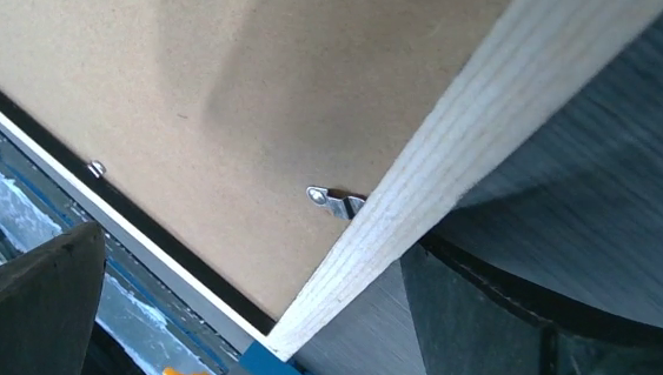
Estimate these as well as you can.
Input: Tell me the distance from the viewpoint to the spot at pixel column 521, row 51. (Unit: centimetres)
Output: I'd say 8.8 centimetres.
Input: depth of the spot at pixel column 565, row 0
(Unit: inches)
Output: 3.1 inches.
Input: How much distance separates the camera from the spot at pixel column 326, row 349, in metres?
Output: It's 0.265 metres away.
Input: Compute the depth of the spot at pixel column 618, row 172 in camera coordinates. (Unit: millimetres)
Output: The depth is 104 millimetres.
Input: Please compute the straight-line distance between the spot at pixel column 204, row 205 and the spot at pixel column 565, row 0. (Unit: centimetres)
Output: Around 16.7 centimetres.
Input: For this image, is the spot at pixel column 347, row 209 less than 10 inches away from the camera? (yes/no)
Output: yes
